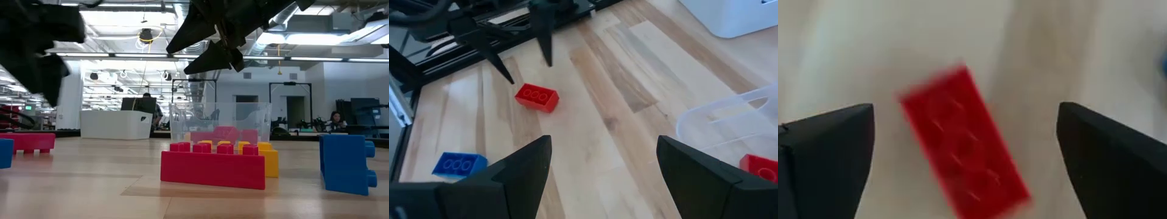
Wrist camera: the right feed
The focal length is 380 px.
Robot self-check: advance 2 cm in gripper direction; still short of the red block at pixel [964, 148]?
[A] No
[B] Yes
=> [B]
